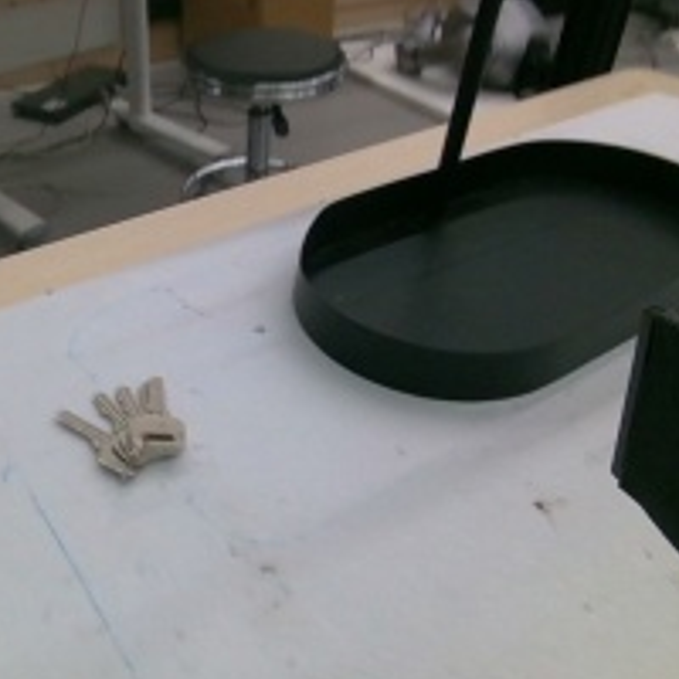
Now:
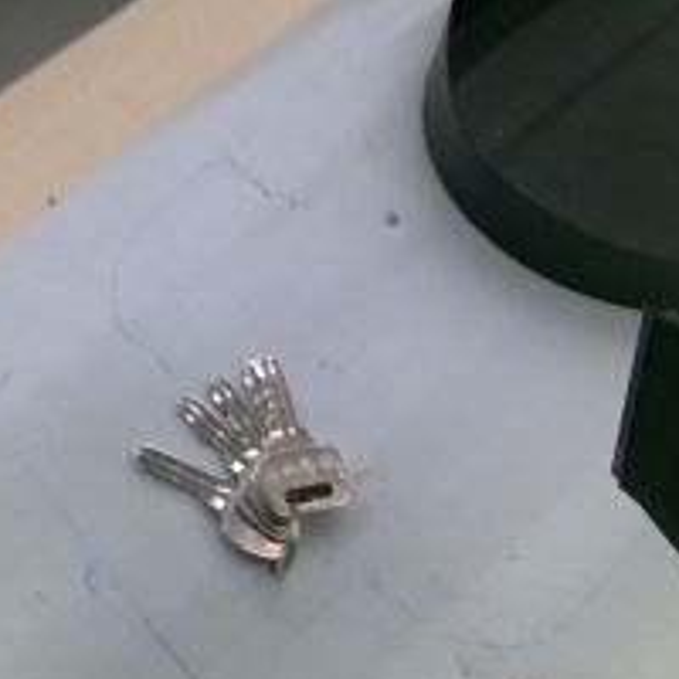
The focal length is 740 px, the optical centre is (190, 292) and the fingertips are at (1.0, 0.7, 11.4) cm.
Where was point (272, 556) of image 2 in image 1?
[124, 472]
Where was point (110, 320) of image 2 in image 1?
[64, 352]
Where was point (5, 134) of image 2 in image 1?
[30, 264]
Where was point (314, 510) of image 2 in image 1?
[158, 449]
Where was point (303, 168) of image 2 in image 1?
[213, 298]
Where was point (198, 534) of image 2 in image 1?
[82, 459]
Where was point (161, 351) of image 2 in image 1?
[92, 370]
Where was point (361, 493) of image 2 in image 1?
[195, 456]
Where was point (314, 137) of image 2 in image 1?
[225, 285]
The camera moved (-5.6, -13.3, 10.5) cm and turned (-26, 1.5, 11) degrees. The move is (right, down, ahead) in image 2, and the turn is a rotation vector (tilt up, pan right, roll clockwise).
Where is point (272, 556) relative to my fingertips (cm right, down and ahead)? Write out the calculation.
Match in image 1: (124, 472)
Lens distortion: small
Without the rotation = (124, 472) rotated by (26, -1.5, -11) degrees = (108, 144)
Disparity in y = 144 - 556 = -412 px
Pixels from centre = 144 - 292 = -148 px
Depth = (focal length * move down - pixels from centre * move ahead) / disparity = (740 * (-13.3) - (-148) * 10.5) / (-412) = (-9842 - (-1554)) / (-412) = -8288 / (-412) = 20.1 cm
Right of the camera = (x - centre x) * depth / focal length = (272 - 190) * 20.1 / 740 = 2.2 cm
Down from the camera = (y - centre y) * depth / focal length = (556 - 292) * 20.1 / 740 = 7.2 cm
From the fingertips = (right, down, depth) - fingertips = (2.2, 7.2, 20.1) - (1.0, 0.7, 11.4) = (1.2, 6.5, 8.7) cm
Would the fingertips close on that exact spot? no
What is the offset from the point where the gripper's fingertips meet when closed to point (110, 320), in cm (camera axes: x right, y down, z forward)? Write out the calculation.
Match in image 1: (64, 352)
Lens distortion: small
Without the rotation = (64, 352) rotated by (26, -1.5, -11) degrees = (16, 32)
Disparity in y = 32 - 320 = -288 px
Pixels from centre = 32 - 292 = -260 px
Depth = (focal length * move down - pixels from centre * move ahead) / disparity = (740 * (-13.3) - (-260) * 10.5) / (-288) = (-9842 - (-2730)) / (-288) = -7112 / (-288) = 24.7 cm
Right of the camera = (x - centre x) * depth / focal length = (110 - 190) * 24.7 / 740 = -2.7 cm
Down from the camera = (y - centre y) * depth / focal length = (320 - 292) * 24.7 / 740 = 0.9 cm
From the fingertips = (right, down, depth) - fingertips = (-2.7, 0.9, 24.7) - (1.0, 0.7, 11.4) = (-3.7, 0.2, 13.3) cm
Would the fingertips close on that exact spot? no
